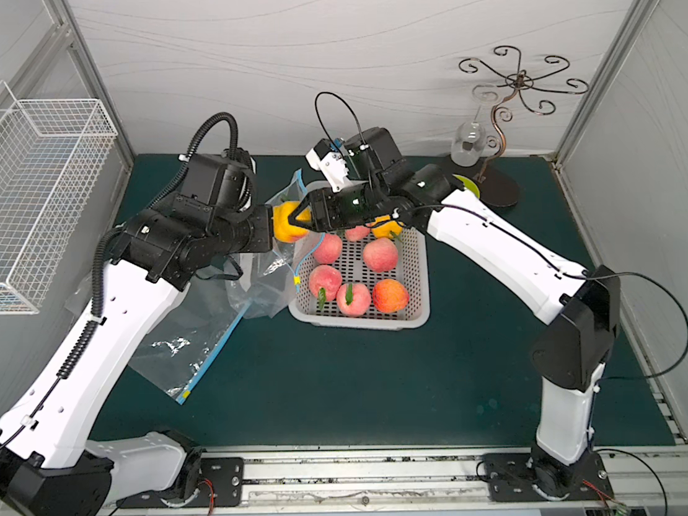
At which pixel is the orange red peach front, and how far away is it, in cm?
(390, 296), 90.3 cm
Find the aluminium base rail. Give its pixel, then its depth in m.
(398, 475), 0.765 m
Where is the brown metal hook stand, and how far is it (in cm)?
(496, 188), 114.1 cm
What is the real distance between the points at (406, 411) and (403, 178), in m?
0.459
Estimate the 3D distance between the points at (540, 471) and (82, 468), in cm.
60.9
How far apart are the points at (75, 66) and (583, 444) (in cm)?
118.0
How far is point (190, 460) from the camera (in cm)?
66.1
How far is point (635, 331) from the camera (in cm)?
97.7
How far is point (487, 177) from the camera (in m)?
1.168
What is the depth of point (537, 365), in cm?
53.5
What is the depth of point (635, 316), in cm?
99.4
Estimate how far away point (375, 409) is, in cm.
82.3
